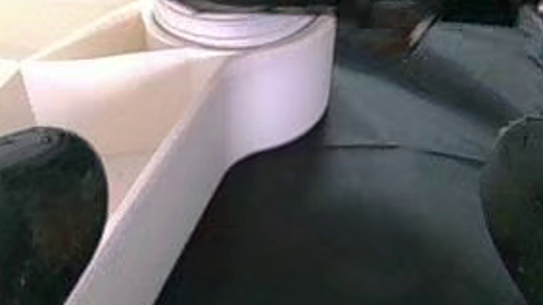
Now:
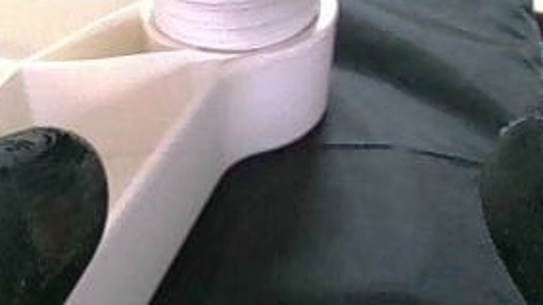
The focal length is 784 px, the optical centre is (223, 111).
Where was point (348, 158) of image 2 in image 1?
[353, 158]
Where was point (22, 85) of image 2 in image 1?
[22, 85]
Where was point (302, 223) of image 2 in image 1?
[306, 223]
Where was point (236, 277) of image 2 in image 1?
[241, 277]
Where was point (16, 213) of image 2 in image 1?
on the gripper
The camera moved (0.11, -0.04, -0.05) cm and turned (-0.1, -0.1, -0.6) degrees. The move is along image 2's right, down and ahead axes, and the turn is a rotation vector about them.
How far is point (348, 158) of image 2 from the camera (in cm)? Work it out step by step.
In image 1: (353, 158)
Lens distortion: small
With the camera's turn undone = (353, 158) rotated by (0.1, 0.1, 0.6) degrees = (354, 158)
Parallax in x = 354 - 348 = 6 px, too small to triangulate
Estimated depth ≈ 24.2 cm
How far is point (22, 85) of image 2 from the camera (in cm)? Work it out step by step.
In image 1: (22, 85)
Lens distortion: small
With the camera's turn undone = (22, 85) rotated by (0.1, 0.1, 0.6) degrees = (24, 82)
Parallax in y = 82 - 85 = -3 px, too small to triangulate
Estimated depth ≈ 19.5 cm
